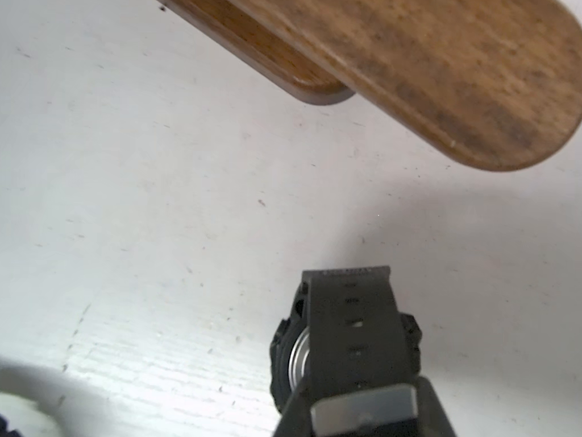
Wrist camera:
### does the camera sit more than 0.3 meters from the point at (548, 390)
no

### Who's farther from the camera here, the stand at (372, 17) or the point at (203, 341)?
The point at (203, 341) lies farther out.

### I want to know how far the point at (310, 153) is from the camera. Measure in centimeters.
About 18.2 centimeters.

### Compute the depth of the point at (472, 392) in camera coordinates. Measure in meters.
It's roughly 0.172 meters from the lens.

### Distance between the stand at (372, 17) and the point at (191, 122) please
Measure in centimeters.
Estimated: 10.8 centimeters.

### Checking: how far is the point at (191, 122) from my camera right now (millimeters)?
187 millimeters from the camera.

